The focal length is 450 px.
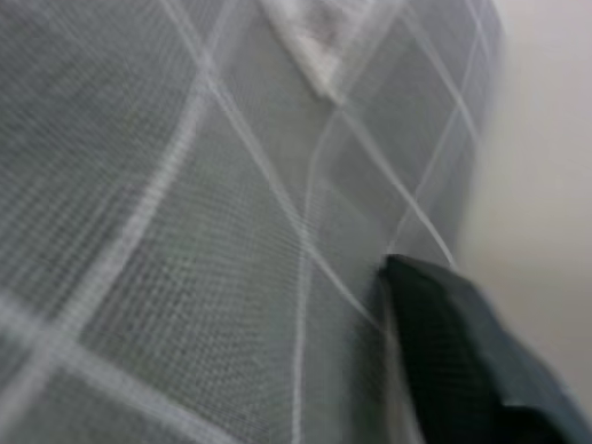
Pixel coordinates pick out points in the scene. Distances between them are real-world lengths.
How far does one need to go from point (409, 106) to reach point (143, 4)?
6.9cm

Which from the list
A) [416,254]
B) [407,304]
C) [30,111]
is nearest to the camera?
[30,111]

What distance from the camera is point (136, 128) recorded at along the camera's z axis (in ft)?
0.207

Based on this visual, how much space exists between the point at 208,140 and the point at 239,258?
0.020 metres

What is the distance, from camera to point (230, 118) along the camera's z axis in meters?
0.077

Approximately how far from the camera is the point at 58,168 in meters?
0.057

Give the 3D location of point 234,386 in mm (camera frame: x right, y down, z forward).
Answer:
(-9, 24, 66)

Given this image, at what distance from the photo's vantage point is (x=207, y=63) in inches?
2.92

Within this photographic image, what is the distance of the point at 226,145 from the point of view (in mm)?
75

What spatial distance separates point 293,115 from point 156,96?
3.1cm

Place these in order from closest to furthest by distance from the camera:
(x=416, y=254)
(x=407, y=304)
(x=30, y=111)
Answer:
(x=30, y=111), (x=407, y=304), (x=416, y=254)

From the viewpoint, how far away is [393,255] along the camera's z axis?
97 millimetres

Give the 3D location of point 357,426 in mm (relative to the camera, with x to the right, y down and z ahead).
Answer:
(11, 38, 83)

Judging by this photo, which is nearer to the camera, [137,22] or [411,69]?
[137,22]

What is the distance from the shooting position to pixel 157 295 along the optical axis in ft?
0.200

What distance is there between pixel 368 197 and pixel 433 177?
2.7 centimetres

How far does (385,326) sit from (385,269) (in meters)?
0.012

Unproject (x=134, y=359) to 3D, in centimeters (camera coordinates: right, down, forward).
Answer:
(-2.1, 1.8, 5.8)

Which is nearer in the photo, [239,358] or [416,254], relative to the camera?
[239,358]

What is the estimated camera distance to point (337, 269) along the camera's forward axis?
9.2cm

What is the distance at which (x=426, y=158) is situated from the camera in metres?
0.119

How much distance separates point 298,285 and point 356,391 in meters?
0.024

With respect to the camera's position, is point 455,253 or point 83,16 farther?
point 455,253
